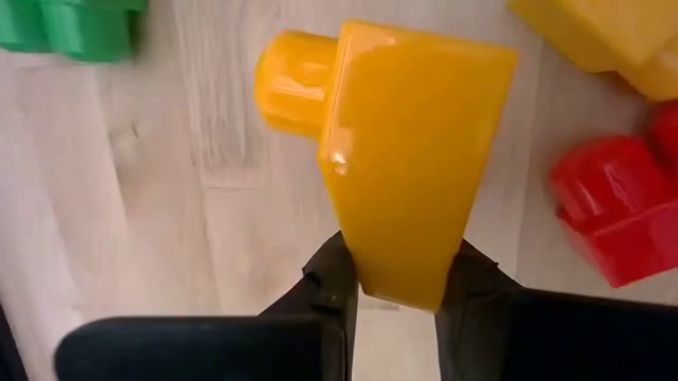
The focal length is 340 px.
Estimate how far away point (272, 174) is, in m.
0.15
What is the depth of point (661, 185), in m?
0.10
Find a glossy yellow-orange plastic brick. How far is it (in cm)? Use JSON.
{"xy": [407, 159], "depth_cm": 7.2}
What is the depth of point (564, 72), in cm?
11.6
